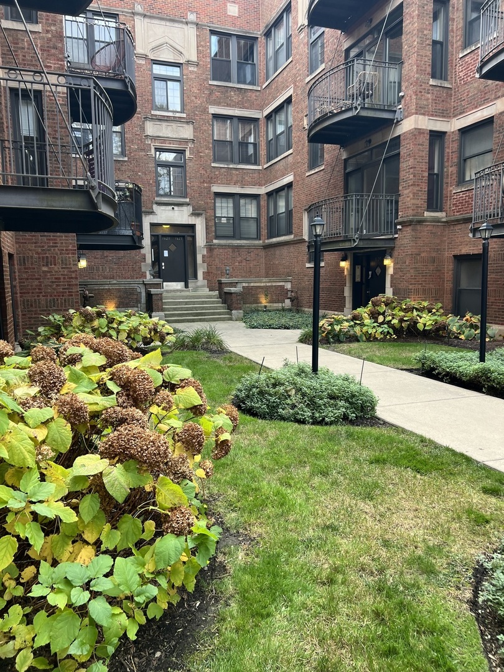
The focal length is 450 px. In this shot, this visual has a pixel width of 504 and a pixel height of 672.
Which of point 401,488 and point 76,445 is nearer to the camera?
point 76,445

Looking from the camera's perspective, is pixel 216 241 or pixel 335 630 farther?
pixel 216 241

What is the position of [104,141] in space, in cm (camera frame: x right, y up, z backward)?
(-207, 272, -636)

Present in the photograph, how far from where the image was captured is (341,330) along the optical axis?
36.4 ft

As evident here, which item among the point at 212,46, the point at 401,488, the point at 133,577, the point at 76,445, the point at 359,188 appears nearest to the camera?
the point at 133,577

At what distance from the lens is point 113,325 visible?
8.62m

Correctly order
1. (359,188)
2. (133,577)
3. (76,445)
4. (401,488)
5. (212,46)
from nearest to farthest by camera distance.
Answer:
(133,577) < (76,445) < (401,488) < (359,188) < (212,46)

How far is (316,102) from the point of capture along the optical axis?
1556 cm

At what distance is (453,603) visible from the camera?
2.29 metres

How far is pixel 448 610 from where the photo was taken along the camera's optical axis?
2238 mm

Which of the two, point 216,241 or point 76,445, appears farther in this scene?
point 216,241

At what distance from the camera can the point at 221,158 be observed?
20656mm

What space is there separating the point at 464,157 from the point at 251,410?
1065 cm

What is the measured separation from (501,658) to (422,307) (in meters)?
10.5

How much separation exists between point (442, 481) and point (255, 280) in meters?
15.6

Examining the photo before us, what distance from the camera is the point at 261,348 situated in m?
10.5

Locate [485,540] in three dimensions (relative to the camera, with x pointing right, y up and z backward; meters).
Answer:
(1.44, -1.26, -2.81)

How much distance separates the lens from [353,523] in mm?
3012

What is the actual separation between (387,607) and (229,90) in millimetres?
21926

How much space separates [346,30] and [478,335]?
10.8m

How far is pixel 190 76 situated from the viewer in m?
19.5

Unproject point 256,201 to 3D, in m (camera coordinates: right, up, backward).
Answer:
(0.19, 6.35, -21.53)

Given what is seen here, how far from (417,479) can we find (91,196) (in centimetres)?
455
